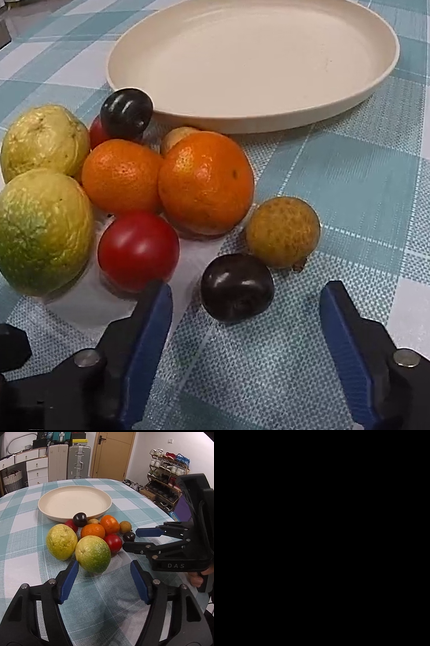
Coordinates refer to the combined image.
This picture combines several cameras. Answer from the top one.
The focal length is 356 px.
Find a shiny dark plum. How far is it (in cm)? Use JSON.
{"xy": [237, 288], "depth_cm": 12.1}
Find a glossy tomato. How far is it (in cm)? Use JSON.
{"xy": [138, 250], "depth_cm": 12.9}
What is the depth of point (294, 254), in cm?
12.9
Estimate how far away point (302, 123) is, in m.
0.177
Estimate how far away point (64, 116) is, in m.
0.166
